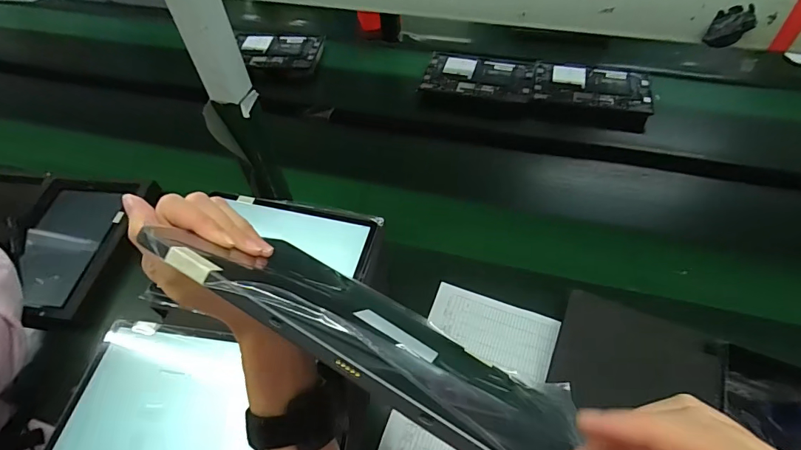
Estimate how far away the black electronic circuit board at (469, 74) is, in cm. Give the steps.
Edge pixels: (424, 71), (533, 84)
True span ≈ 27.4 cm
Apparent span = √((533 − 424)² + (84 − 71)²) = 110 px
Focal length ≈ 430 px
Depth = focal length × true span / apparent span = 430 × 27.4 / 110 = 107.1 cm
